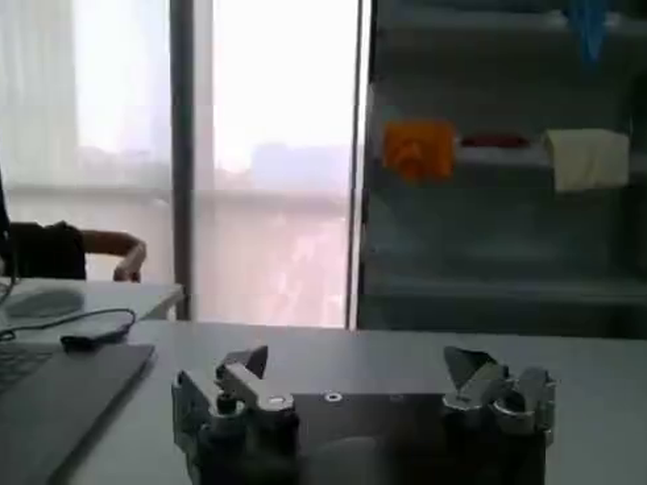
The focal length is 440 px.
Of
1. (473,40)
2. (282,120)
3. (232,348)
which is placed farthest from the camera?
(282,120)

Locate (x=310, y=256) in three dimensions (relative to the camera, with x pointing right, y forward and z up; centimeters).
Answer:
(-5.4, 178.1, -5.7)

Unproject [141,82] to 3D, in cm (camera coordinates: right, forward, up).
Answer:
(-72.6, 174.6, 63.9)

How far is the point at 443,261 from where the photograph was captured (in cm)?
143.6

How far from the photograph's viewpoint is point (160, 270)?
1.856m

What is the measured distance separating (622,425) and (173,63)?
1.790 m

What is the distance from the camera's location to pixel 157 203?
5.955 ft

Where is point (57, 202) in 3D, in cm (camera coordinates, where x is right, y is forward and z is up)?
(-112.0, 183.7, 16.9)

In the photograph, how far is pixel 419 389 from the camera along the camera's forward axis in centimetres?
46.4

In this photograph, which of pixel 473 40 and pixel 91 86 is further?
pixel 91 86

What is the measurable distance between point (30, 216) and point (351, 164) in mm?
1372

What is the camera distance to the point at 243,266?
181.2cm

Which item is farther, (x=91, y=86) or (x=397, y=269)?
(x=91, y=86)

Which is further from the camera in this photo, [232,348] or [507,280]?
[507,280]

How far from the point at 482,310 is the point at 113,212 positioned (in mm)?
1522

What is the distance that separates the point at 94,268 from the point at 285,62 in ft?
3.702

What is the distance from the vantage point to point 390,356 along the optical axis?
54.8cm

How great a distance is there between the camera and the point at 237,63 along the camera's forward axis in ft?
5.570

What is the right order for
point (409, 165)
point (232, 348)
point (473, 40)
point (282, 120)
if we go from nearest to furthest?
point (232, 348) < point (409, 165) < point (473, 40) < point (282, 120)

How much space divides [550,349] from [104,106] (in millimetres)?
1820

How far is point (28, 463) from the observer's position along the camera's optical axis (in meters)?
0.306

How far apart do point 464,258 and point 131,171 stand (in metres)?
1.360

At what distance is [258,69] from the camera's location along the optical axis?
1694 millimetres
